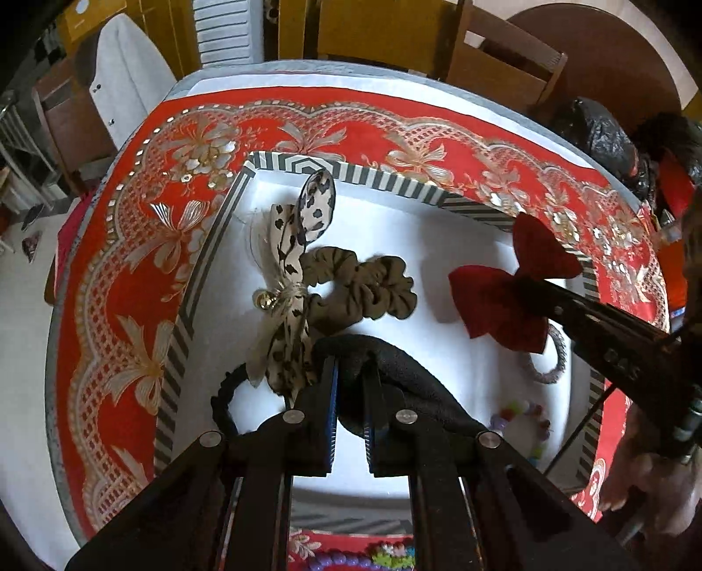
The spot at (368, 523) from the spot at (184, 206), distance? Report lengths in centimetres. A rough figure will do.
Looks like 27 cm.
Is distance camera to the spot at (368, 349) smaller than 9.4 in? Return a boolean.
True
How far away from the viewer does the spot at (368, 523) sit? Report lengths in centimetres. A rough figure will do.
Depth: 12 cm.
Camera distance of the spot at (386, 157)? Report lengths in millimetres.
Looks like 233 mm.
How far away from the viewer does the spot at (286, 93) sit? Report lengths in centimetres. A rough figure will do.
Depth: 25 cm.
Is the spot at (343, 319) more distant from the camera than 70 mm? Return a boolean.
True
